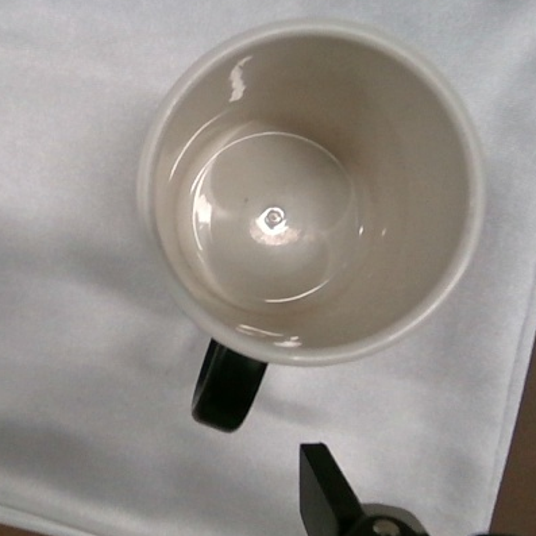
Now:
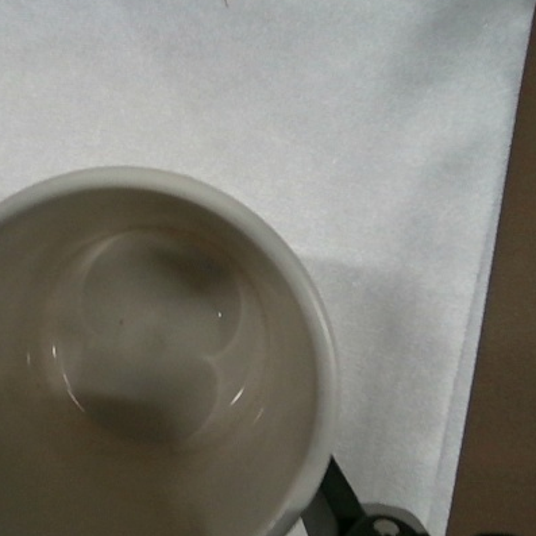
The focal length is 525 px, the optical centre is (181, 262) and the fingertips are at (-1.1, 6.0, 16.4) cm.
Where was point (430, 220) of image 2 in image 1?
[522, 111]
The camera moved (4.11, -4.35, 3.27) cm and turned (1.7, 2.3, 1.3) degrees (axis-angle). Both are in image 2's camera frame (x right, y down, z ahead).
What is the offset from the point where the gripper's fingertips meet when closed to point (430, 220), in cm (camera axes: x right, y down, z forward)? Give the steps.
Match in image 1: (522, 111)
Lens distortion: small
Without the rotation = (522, 111) rotated by (-1.7, -2.3, -1.3) degrees = (487, 124)
Shift in y = 124 - 220 = -96 px
Pixels from centre = 124 - 262 = -138 px
Depth = (focal length * move down - pixels from centre * move ahead) / shift = (525 * (-4.35) - (-138) * 3.27) / (-96) = (-2283.75 - (-451.26)) / (-96) = -1832.49 / (-96) = 19.1 cm
Right of the camera = (x - centre x) * depth / focal length = (430 - 181) * 19.1 / 525 = 9.1 cm
Down from the camera = (y - centre y) * depth / focal length = (220 - 262) * 19.1 / 525 = -1.5 cm
Offset = (right, down, depth) - fingertips = (9.1, -1.5, 19.1) - (-1.1, 6.0, 16.4) = (10.2, -7.5, 2.7) cm
Between the fingers? no
